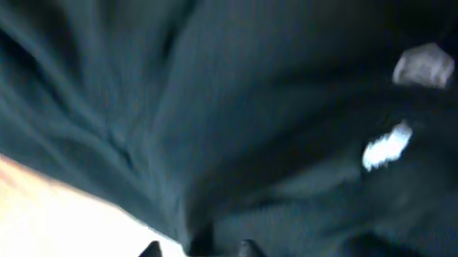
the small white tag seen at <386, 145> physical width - 13 mm
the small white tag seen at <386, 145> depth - 137 mm
